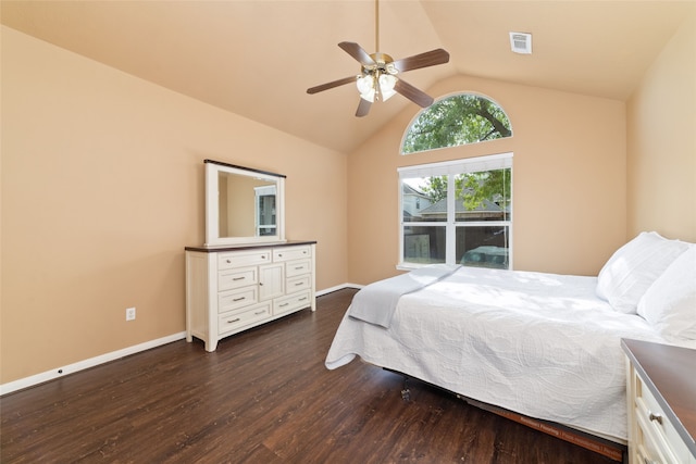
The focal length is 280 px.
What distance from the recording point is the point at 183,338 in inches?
114

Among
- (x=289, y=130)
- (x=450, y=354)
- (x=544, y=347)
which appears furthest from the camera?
(x=289, y=130)

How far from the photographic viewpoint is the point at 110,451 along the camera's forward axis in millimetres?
1460

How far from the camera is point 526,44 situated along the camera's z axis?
254cm

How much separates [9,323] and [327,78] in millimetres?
3529

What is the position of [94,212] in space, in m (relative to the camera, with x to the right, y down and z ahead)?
(-2.12, -0.16, 2.32)

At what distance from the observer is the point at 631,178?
2859mm

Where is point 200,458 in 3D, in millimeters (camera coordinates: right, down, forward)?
(-751, 1153, 1415)

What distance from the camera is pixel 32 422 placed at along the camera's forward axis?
167cm

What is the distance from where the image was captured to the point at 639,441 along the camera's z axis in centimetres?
107

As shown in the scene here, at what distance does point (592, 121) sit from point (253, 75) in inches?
149

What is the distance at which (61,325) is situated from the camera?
217 cm

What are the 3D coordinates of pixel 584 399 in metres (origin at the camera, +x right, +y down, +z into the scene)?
(1.10, 0.78, 1.29)

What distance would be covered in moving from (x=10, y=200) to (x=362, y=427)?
283cm

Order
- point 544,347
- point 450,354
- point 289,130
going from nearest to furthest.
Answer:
point 544,347 → point 450,354 → point 289,130

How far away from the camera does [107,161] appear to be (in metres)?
2.38

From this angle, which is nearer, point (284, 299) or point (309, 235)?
point (284, 299)

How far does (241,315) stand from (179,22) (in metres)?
2.67

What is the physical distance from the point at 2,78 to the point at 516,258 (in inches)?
201

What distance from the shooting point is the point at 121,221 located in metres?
2.46

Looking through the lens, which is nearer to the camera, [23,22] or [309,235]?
[23,22]

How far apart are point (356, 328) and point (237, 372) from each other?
3.45 ft

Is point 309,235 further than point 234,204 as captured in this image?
Yes
